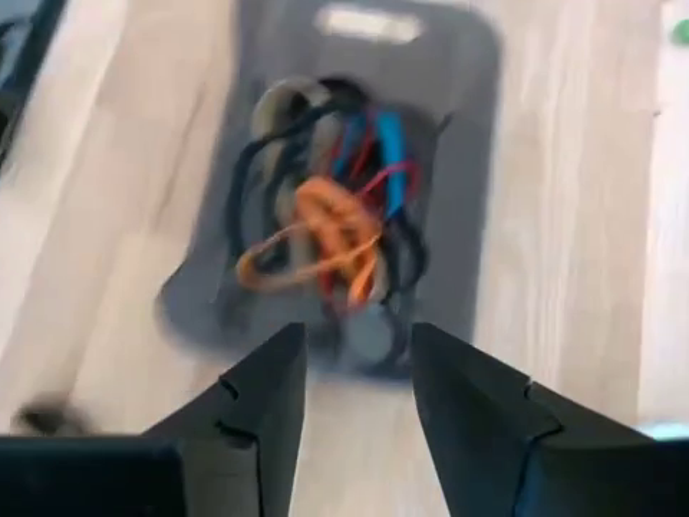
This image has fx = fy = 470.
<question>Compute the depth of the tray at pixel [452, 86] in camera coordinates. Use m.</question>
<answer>It's about 0.286 meters away.</answer>
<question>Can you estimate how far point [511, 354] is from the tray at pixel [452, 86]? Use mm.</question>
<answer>Roughly 165 millimeters.</answer>
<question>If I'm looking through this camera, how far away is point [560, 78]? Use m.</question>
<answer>Maybe 0.330 meters.</answer>
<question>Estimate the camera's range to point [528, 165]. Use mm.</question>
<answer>I'd say 313 millimeters.</answer>
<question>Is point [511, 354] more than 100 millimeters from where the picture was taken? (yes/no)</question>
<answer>Yes.</answer>
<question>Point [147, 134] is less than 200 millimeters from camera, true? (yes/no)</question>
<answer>No.</answer>
